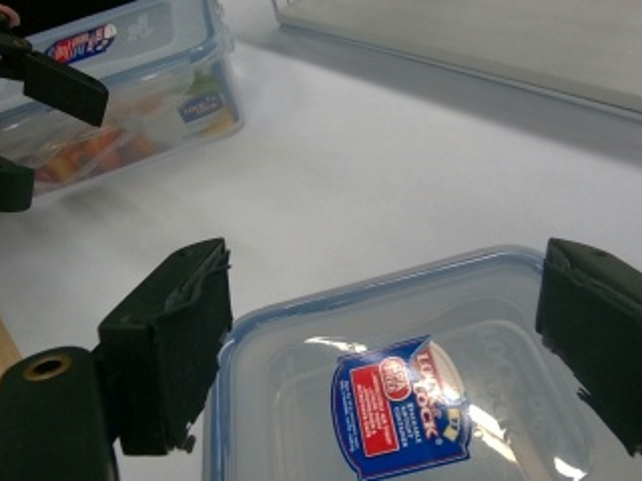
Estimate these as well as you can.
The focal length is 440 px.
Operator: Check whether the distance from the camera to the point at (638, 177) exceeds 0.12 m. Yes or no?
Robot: yes
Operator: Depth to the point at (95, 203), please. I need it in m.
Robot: 0.309 m.
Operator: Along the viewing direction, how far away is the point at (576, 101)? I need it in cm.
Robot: About 25.6 cm.
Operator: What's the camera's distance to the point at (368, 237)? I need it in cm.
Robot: About 23.4 cm from the camera.
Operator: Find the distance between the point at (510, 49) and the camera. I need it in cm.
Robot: It's about 28.6 cm away.
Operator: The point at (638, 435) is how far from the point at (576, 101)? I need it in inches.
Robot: Best guess: 9.7 in.
